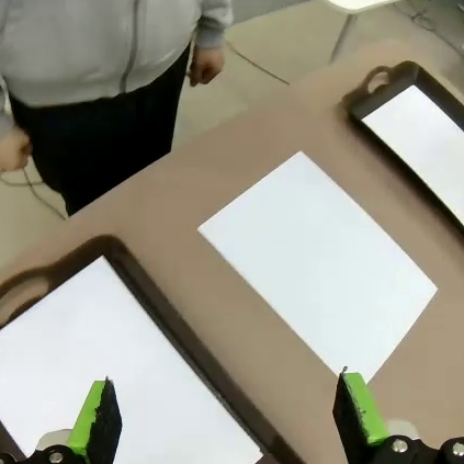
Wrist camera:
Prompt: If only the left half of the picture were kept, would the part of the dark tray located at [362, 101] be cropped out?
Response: Yes

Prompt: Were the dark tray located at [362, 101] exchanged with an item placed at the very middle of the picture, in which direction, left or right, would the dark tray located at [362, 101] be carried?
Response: Left

